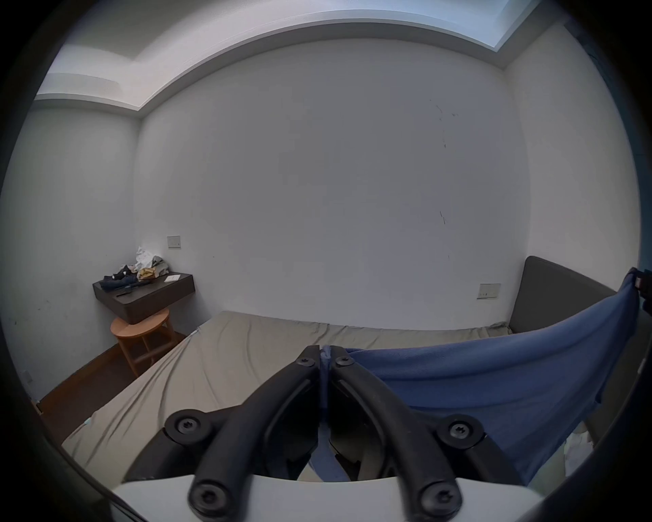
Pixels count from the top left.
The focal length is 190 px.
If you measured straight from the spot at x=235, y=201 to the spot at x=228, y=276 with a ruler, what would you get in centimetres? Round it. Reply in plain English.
About 49cm apart.
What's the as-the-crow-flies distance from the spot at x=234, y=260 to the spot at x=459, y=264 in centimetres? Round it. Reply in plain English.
About 132cm.
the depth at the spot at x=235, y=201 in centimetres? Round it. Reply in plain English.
It's 104cm away.
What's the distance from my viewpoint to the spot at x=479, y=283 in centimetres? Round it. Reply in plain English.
89cm, roughly.
